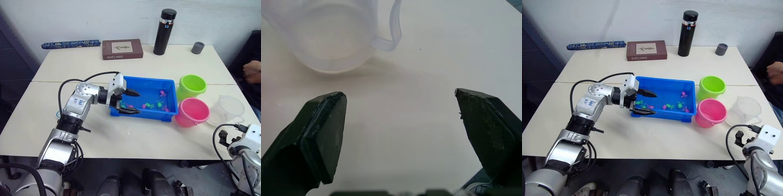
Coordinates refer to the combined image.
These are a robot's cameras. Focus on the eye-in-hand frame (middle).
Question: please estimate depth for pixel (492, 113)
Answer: The depth is 0.065 m.

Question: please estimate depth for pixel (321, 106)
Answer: The depth is 0.069 m.

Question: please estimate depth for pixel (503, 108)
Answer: The depth is 0.065 m.

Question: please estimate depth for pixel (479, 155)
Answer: The depth is 0.074 m.

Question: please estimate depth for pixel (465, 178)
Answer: The depth is 0.122 m.

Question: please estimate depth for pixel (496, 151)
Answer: The depth is 0.063 m.

